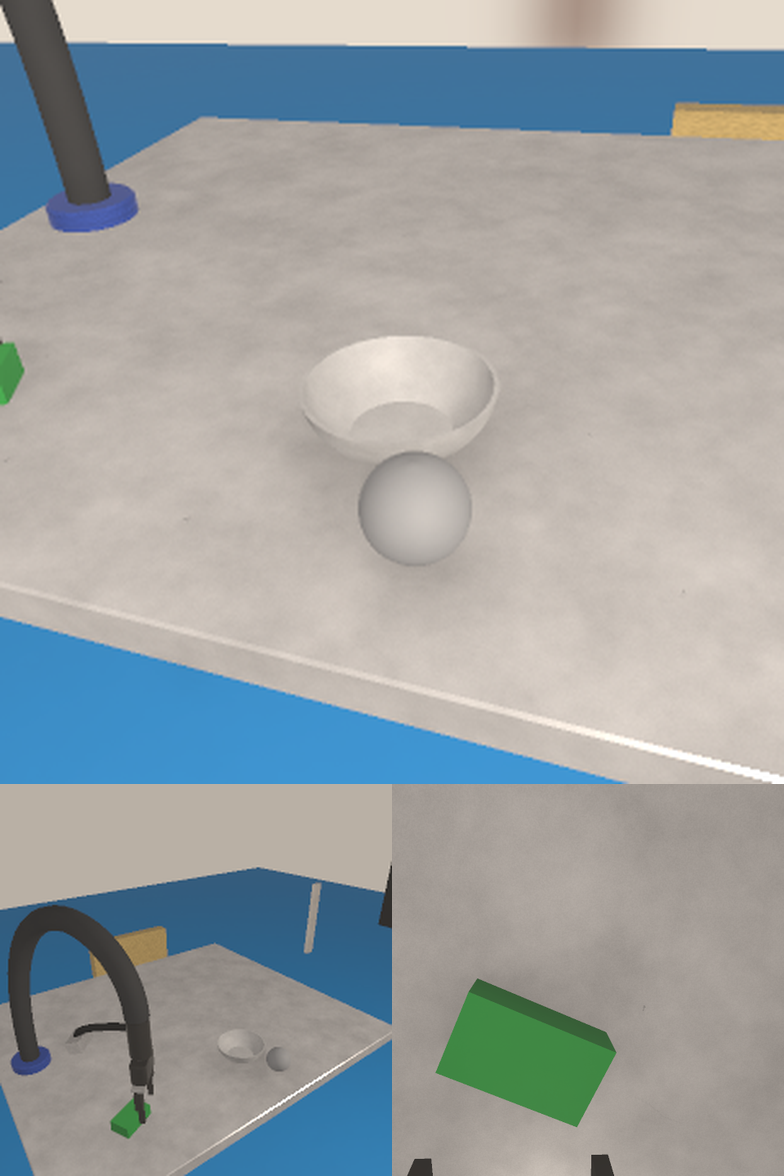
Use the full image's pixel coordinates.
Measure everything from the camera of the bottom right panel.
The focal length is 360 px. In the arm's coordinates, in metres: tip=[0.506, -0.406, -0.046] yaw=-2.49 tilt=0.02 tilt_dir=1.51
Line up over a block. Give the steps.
Block: at (526, 1053)
Where the gripper would land: (517, 1102)
Offset right in the image ≈ 0.006 m
Offset up in the image ≈ 0.041 m
Image right, in the arm's axes = (cos(yaw), sin(yaw)) = (cos(-2.49), sin(-2.49)) = (-0.795, -0.606)
Image up, in the arm's axes = (-sin(yaw), cos(yaw)) = (0.606, -0.795)
Move = offset right * image right + offset up * image up = 0.006 * (-0.795, -0.606) + 0.041 * (0.606, -0.795) = (0.020, -0.036) m
Target = tip + move = (0.506, -0.406) + (0.020, -0.036) = (0.526, -0.442) m
Distance to move = sqrt(0.020^2 + (-0.036)^2) = 0.041 m
Lined up before the move (within 0.02 m)? 0.041 >= 0.02, so no
